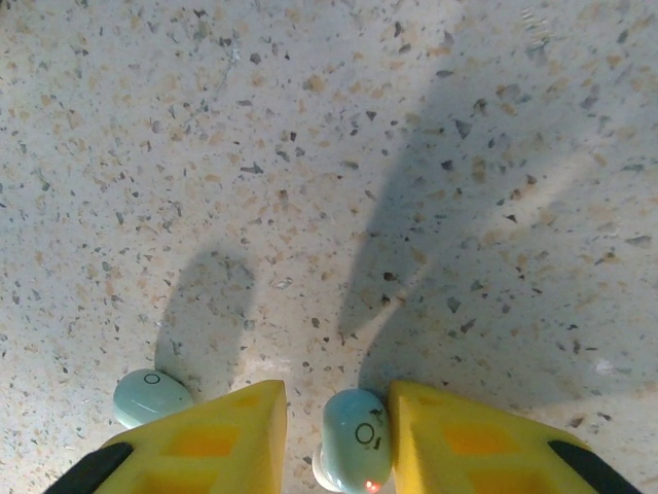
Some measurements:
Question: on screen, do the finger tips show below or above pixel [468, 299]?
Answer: below

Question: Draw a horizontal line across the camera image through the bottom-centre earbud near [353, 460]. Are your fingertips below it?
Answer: no

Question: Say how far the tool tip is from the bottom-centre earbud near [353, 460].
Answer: 1.3 centimeters

